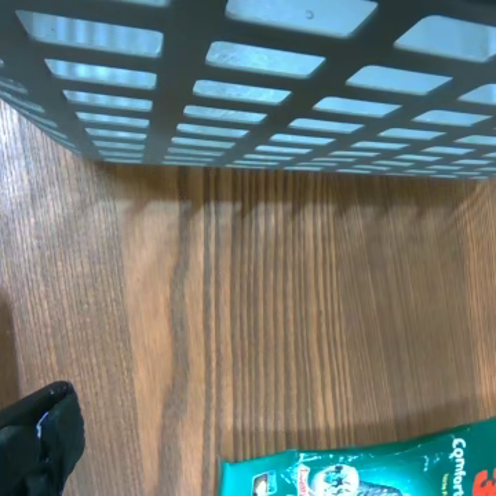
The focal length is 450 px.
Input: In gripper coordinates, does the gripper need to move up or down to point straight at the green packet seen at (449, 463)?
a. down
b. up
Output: a. down
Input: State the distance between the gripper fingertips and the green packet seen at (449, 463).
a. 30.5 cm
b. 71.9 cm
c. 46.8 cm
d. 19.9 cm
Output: a. 30.5 cm
